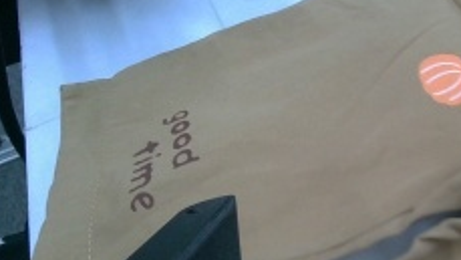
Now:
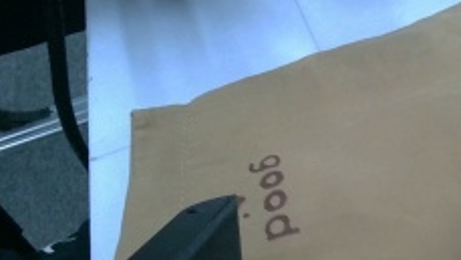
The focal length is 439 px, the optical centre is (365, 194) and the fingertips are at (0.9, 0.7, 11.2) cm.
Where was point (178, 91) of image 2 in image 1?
[101, 68]
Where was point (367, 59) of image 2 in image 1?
[260, 31]
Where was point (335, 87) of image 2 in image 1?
[234, 54]
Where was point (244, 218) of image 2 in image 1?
[158, 157]
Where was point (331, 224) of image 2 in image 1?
[225, 152]
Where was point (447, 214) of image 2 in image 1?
[317, 135]
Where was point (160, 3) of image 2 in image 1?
[85, 0]
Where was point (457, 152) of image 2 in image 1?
[327, 91]
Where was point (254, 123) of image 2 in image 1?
[167, 88]
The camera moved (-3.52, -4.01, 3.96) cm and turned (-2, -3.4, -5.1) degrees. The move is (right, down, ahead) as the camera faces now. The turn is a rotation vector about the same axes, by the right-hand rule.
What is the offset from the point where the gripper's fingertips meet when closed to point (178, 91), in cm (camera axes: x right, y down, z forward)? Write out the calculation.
In image 1: (101, 68)
Lens distortion: small
With the camera's turn undone = (101, 68) rotated by (2, 3.4, 5.1) degrees = (145, 34)
Parallax in y = 34 - 91 = -57 px
Pixels from centre = 34 - 194 = -160 px
Depth = (focal length × move down - pixels from centre × move ahead) / parallax = (439 × (-4.01) - (-160) × 3.96) / (-57) = (-1760.39 - (-633.6)) / (-57) = -1126.79 / (-57) = 19.8 cm
Right of the camera = (x - centre x) × depth / focal length = (178 - 365) × 19.8 / 439 = -8.4 cm
Down from the camera = (y - centre y) × depth / focal length = (91 - 194) × 19.8 / 439 = -4.6 cm
From the fingertips = (right, down, depth) - fingertips = (-8.4, -4.6, 19.8) - (0.9, 0.7, 11.2) = (-9.3, -5.3, 8.6) cm
If I closed now, would that point be between the fingertips? no
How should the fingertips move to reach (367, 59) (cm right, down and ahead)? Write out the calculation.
In image 1: (260, 31)
Lens distortion: small
With the camera's turn undone = (260, 31) rotated by (2, 3.4, 5.1) degrees = (301, 8)
Parallax in x = 301 - 367 = -66 px
Pixels from centre = 301 - 365 = -64 px
Depth = (focal length × move right - pixels from centre × move ahead) / parallax = (439 × (-3.52) - (-64) × 3.96) / (-66) = (-1545.28 - (-253.44)) / (-66) = -1291.84 / (-66) = 19.6 cm
Right of the camera = (x - centre x) × depth / focal length = (367 - 365) × 19.6 / 439 = 0.1 cm
Down from the camera = (y - centre y) × depth / focal length = (59 - 194) × 19.6 / 439 = -6.0 cm
From the fingertips = (right, down, depth) - fingertips = (0.1, -6.0, 19.6) - (0.9, 0.7, 11.2) = (-0.8, -6.7, 8.4) cm
If I closed now, would that point be between the fingertips? no
